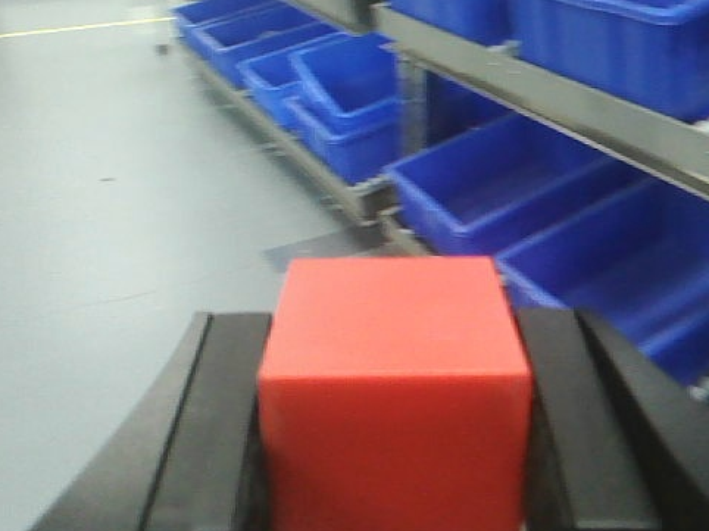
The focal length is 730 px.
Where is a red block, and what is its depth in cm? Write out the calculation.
Pixel: (396, 378)
Opposite edges: (259, 398), (531, 398)
Span in pixels = 531 - 259 = 272 px
True span ~ 3.3 cm
Distance = focal length * true span / span in pixels = 730 * 3.3 / 272 = 8.9 cm
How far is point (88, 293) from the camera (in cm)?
217.8
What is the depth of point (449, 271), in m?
0.111
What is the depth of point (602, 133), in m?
1.053
